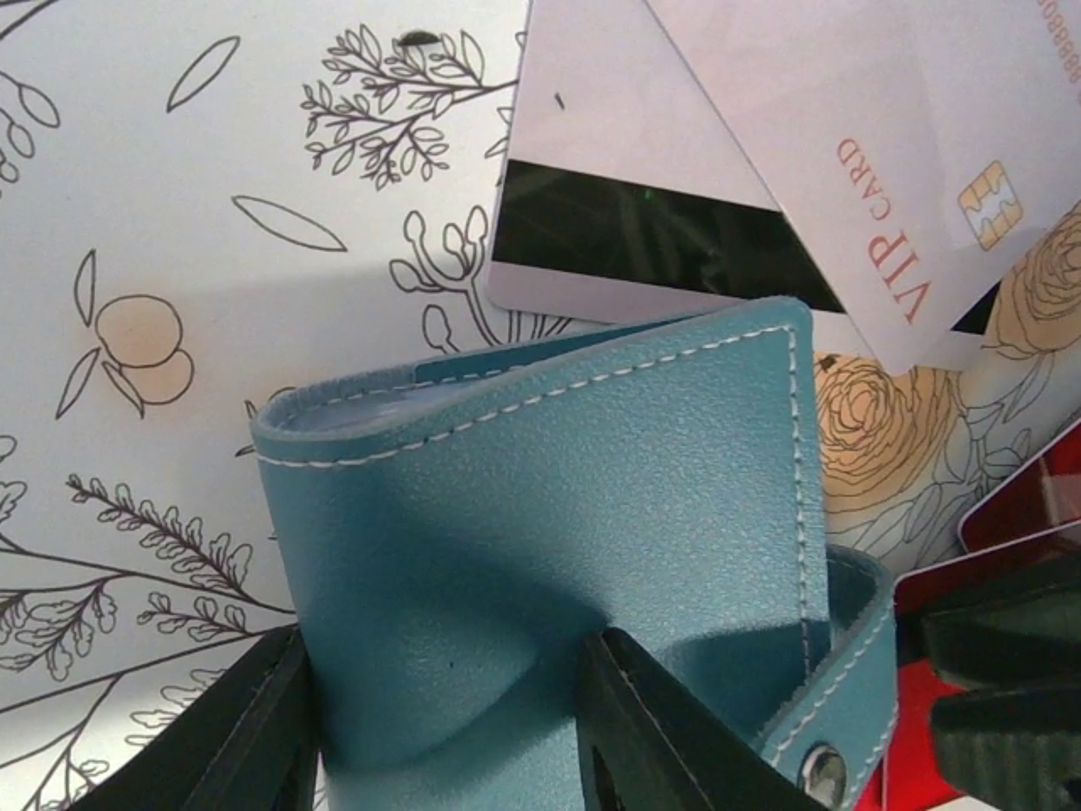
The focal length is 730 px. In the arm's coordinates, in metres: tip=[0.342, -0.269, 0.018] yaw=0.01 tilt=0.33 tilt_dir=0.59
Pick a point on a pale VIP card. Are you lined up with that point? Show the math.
Pale VIP card: at (924, 114)
Spot straight below the gripper: (451, 667)
Offset right in the image ≈ 0.075 m
Offset up in the image ≈ 0.070 m
Image right, in the arm's axes = (cos(yaw), sin(yaw)) = (cos(0.01), sin(0.01)) = (1.000, 0.010)
Image up, in the arm's axes = (-sin(yaw), cos(yaw)) = (-0.010, 1.000)
Move = offset right · image right + offset up · image up = 0.075 · (1.000, 0.010) + 0.070 · (-0.010, 1.000) = (0.074, 0.071) m
Goal = tip + move = (0.342, -0.269) + (0.074, 0.071) = (0.416, -0.198) m
Distance to move = √(0.074² + 0.071²) = 0.103 m
Lined up (within 0.02 m)? 0.103 ≥ 0.02, so no
